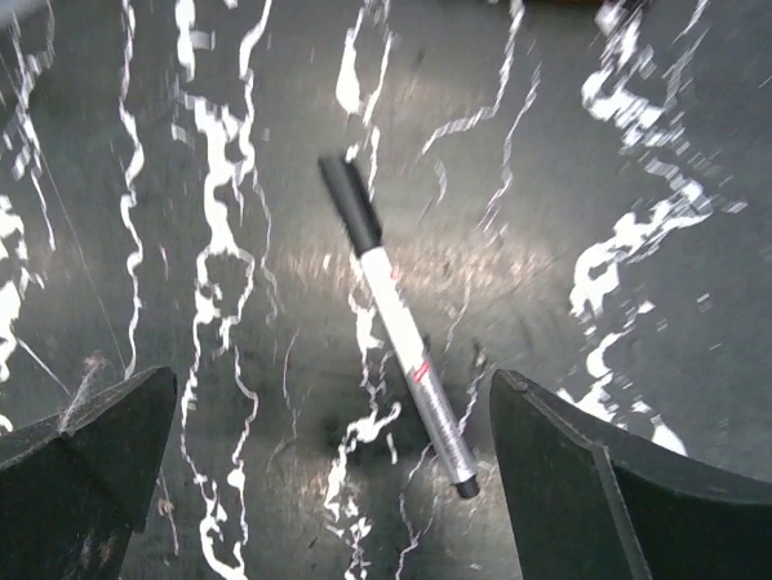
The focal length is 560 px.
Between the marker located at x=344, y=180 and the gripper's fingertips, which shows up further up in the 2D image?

The marker located at x=344, y=180

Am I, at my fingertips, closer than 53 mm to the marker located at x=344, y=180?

No

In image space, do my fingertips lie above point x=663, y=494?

Yes

